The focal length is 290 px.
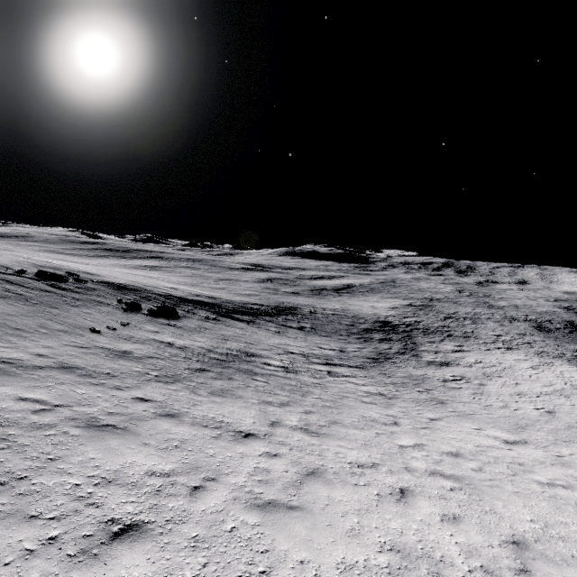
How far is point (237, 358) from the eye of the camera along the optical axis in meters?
17.3

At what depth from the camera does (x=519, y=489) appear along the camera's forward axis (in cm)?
801

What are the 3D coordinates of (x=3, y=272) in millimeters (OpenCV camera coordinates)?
(-19209, -1062, 19422)

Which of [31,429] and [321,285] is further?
[321,285]

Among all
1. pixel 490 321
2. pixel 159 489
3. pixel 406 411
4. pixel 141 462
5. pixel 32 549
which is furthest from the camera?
pixel 490 321

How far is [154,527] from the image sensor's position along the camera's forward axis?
4.27m

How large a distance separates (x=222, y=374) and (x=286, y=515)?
8680mm

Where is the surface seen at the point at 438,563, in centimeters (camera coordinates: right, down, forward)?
(251, 459, 482)

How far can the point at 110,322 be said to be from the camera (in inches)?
651

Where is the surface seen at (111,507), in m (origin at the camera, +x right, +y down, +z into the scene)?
(-2.72, 3.36, 4.44)

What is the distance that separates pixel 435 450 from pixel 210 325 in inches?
725

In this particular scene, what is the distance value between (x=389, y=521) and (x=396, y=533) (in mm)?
303

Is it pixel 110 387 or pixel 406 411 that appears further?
pixel 406 411

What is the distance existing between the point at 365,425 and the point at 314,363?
9598 millimetres

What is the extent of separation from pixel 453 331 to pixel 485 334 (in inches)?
151

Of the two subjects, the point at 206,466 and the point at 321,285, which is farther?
the point at 321,285

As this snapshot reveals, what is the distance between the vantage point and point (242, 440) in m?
7.74

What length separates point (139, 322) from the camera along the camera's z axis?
1856cm

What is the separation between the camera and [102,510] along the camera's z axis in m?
4.33

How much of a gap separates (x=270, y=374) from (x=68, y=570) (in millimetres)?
12415

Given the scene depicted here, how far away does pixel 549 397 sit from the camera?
19047 mm

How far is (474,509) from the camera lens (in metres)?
6.63

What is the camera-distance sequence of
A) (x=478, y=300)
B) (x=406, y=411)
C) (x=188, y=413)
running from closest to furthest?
(x=188, y=413), (x=406, y=411), (x=478, y=300)
